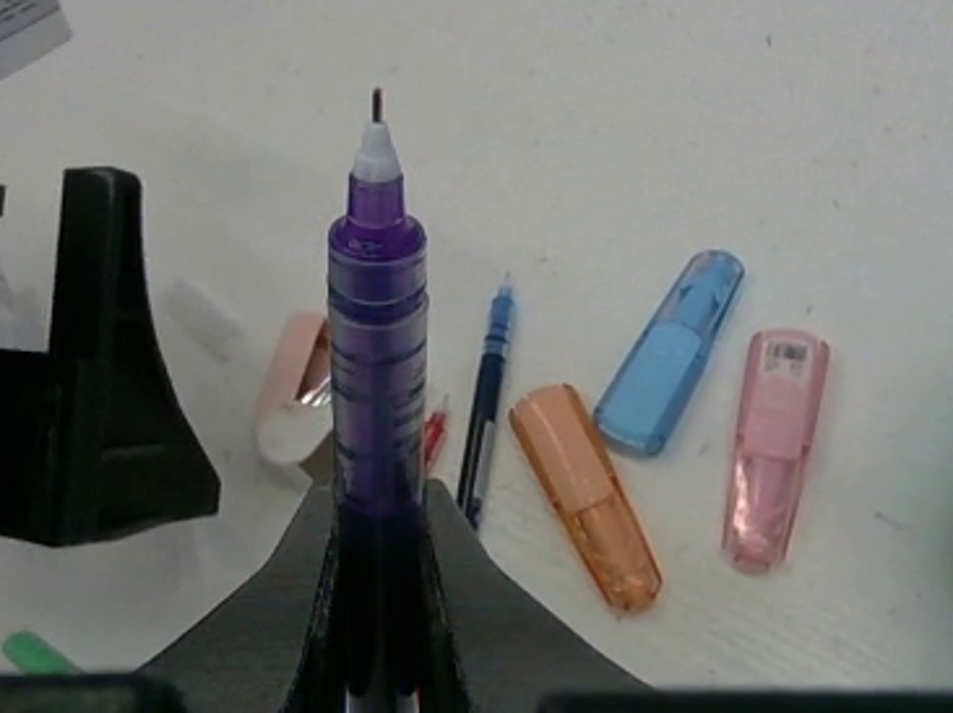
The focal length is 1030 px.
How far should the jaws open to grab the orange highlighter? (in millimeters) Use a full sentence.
The physical width of the orange highlighter comes out to 24mm.

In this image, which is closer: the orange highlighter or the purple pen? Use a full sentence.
Of the orange highlighter and the purple pen, the one in front from the camera's view is the purple pen.

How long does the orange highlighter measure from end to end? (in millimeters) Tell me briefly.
Taking its longest dimension, the orange highlighter measures about 85mm.

